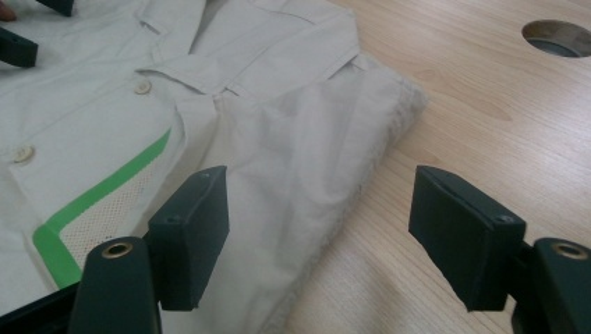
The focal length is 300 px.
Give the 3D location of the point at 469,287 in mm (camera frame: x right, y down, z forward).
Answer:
(41, 29, 71)

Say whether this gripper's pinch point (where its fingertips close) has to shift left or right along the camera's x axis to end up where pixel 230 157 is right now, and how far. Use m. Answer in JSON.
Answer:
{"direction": "left", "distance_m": 0.040}

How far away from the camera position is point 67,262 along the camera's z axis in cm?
13.3

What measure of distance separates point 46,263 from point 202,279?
0.105 meters

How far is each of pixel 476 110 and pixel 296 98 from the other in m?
0.113

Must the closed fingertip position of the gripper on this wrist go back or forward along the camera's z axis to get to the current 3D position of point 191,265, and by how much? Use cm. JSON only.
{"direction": "back", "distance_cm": 4.5}

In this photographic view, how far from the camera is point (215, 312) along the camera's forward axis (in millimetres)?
100

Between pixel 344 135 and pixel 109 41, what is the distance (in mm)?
214

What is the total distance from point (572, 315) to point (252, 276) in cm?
8.2

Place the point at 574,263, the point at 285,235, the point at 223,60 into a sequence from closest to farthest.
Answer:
the point at 574,263, the point at 285,235, the point at 223,60

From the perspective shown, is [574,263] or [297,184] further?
[297,184]

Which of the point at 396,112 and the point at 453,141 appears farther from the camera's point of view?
the point at 453,141

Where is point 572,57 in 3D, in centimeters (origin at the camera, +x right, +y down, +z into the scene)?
(19.7, -7.8, 21.4)

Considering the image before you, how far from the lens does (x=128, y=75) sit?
0.201 metres

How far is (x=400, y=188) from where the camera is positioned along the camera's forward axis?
0.501 feet

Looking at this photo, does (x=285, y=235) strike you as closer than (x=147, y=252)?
No

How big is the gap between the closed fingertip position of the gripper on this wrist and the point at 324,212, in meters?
0.011

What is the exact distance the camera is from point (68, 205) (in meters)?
0.149

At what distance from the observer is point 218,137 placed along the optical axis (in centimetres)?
15.9

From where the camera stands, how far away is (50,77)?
0.208 meters

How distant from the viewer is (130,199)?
0.149 metres

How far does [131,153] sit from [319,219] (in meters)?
0.115

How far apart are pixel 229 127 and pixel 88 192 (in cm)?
7.9

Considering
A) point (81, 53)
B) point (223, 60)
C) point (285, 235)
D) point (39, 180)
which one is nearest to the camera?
point (285, 235)

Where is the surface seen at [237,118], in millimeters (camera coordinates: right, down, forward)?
(-29, -25, 156)

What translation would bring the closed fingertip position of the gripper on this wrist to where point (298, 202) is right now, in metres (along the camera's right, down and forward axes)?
(-0.007, 0.007, 0.003)

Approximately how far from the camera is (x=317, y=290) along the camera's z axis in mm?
126
